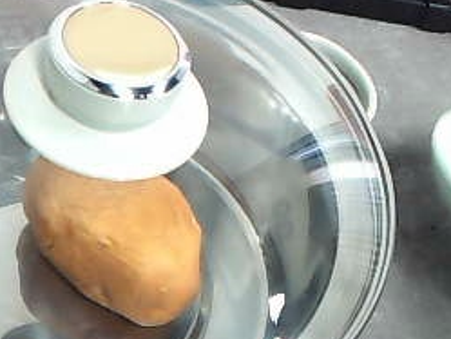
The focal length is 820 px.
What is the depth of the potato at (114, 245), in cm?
36.4
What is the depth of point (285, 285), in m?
0.41
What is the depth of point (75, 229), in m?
0.34
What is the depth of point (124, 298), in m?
0.35
